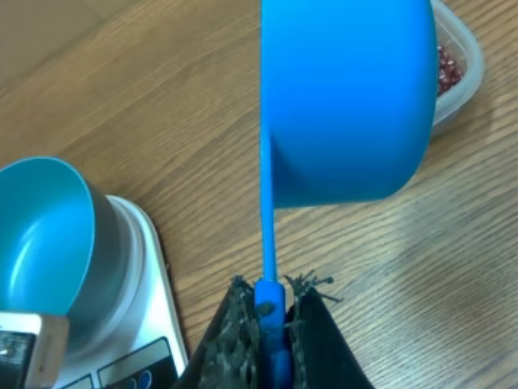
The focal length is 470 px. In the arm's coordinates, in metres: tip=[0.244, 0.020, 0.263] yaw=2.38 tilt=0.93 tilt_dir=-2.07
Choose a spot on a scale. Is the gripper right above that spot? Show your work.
Scale: pixel (134, 356)
Going straight down, the gripper lands at: (419, 353)
Error right in the picture ≈ -0.222 m
Error up in the picture ≈ -0.003 m
Picture right, in the arm's axes = (cos(yaw), sin(yaw)) = (cos(2.38), sin(2.38)) = (-0.724, 0.690)
Picture up, in the arm's axes = (-sin(yaw), cos(yaw)) = (-0.690, -0.724)
Move = error right · picture right + error up · picture up = -0.222 · (-0.724, 0.690) + (-0.003) · (-0.690, -0.724) = (0.163, -0.151) m
Goal = tip + move = (0.244, 0.020) + (0.163, -0.151) = (0.407, -0.131) m
Length of the move = √(0.163² + (-0.151)²) = 0.222 m
Lined up (within 0.02 m)? 0.222 ≥ 0.02, so no
